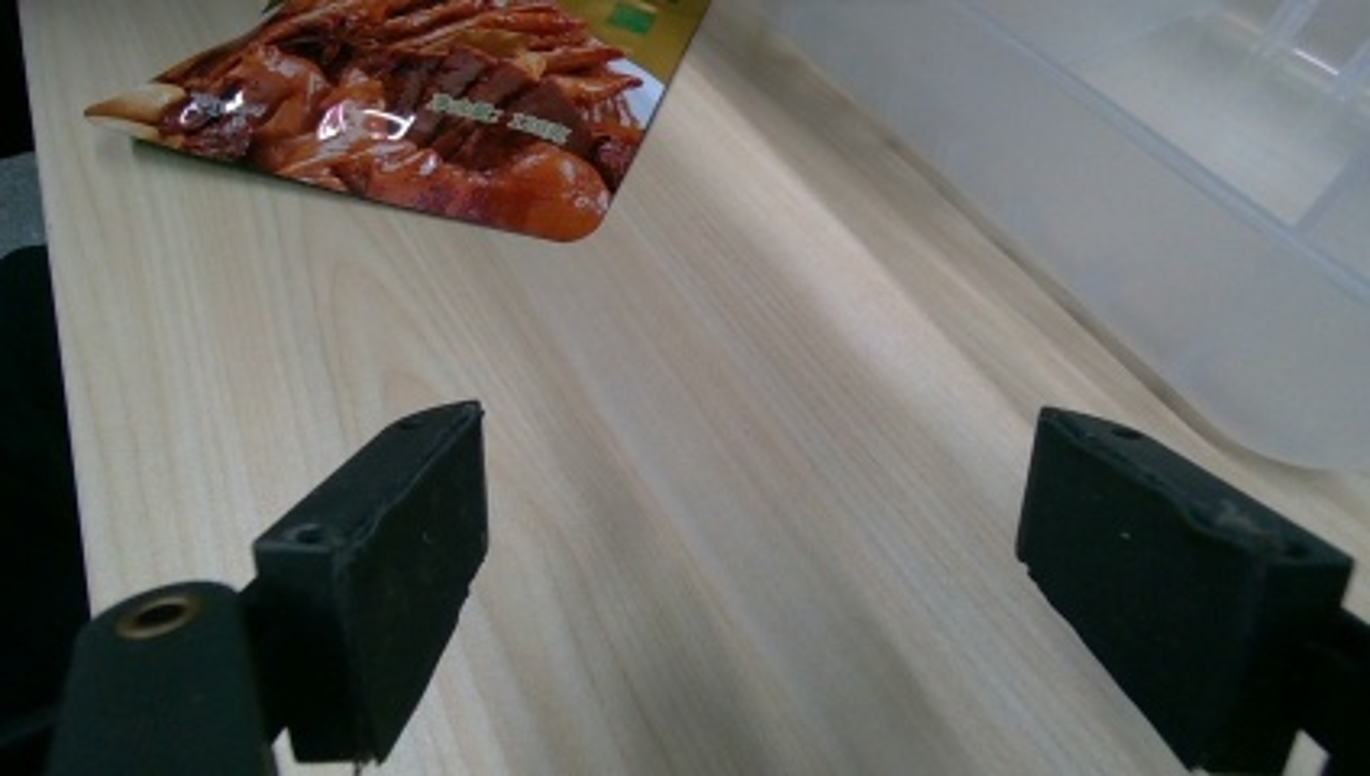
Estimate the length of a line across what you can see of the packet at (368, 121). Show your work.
True size ≈ 16.2 cm
Edge pixels: (98, 121), (647, 121)
Size in the image = 647 − 98 = 549 px
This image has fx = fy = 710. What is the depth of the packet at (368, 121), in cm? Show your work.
Distance from the camera = focal length × true size ÷ size in the image = 710 × 16.2 ÷ 549 = 21.0 cm
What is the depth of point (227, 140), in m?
0.205
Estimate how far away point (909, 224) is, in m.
0.186
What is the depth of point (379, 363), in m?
0.168
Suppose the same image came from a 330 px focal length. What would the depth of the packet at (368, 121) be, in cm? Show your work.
Distance from the camera = focal length × true size ÷ size in the image = 330 × 16.2 ÷ 549 = 9.7 cm
